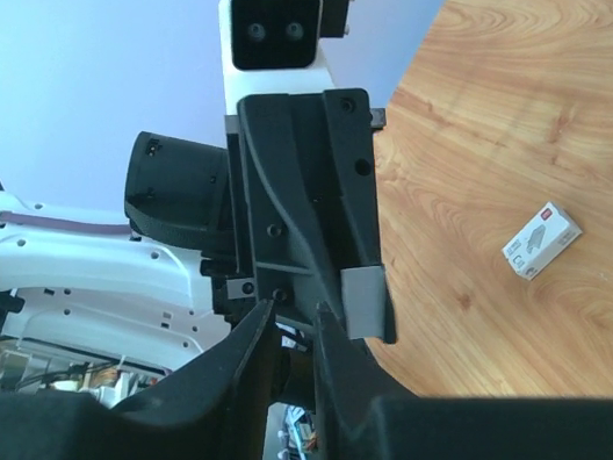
What's the depth of the small white box in this frame?
[A] 15.1 cm [B] 37.3 cm [C] 23.8 cm [D] 58.5 cm
B
Before I do anything, I need to know how wide the small white box is.
[A] 0.7 cm [B] 1.6 cm [C] 0.3 cm [D] 3.3 cm
D
Compute the real length of the small white box.
[A] 1.5 cm [B] 5.6 cm [C] 2.9 cm
B
